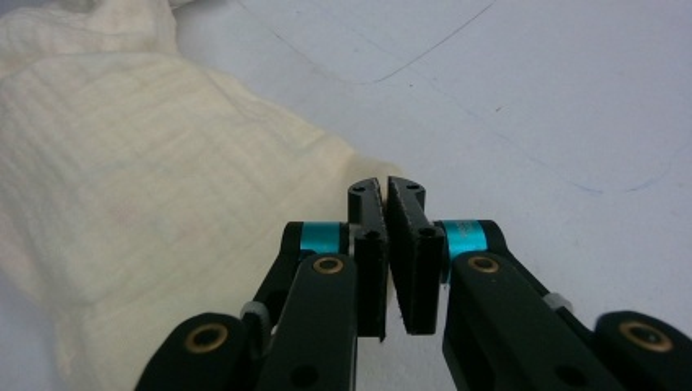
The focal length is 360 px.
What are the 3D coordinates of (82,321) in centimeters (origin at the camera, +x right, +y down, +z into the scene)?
(-8.0, 3.9, 10.7)

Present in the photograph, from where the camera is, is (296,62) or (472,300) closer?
(472,300)

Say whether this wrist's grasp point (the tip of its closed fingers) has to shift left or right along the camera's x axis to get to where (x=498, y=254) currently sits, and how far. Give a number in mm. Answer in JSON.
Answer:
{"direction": "right", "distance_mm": 24}

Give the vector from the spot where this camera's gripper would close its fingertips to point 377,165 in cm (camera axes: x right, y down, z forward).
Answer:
(0.6, -2.0, 5.4)

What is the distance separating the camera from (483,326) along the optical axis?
0.188 ft

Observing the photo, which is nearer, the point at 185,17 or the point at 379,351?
the point at 379,351

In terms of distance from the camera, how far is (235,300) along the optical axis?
0.423ft

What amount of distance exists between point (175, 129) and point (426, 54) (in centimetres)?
14.3

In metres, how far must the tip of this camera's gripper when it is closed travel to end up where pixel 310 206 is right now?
0.043

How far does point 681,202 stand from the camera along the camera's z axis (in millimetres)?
159

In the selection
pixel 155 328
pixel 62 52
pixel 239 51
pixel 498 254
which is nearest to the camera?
pixel 498 254

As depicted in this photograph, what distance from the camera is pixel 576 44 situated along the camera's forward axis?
207 mm

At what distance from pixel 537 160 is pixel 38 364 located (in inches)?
9.05

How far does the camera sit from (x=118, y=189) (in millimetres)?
129

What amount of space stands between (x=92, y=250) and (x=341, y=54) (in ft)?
0.522

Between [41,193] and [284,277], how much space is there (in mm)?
109

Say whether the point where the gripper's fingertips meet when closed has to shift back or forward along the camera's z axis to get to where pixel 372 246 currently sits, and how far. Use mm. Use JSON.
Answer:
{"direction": "back", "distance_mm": 36}

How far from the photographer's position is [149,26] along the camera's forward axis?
0.606 ft

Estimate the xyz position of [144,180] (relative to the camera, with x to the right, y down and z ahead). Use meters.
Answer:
(-0.077, -0.006, 0.134)

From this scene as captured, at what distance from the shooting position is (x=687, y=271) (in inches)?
5.69

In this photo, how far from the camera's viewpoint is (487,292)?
0.062 m

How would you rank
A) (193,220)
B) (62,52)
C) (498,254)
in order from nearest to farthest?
(498,254), (193,220), (62,52)

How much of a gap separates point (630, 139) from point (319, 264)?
7.31 inches

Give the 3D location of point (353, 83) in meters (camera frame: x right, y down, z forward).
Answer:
(0.004, -0.062, 0.197)

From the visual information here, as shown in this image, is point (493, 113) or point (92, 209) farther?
point (493, 113)

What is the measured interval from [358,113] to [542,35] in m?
0.126

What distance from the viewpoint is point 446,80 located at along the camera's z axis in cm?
19.6
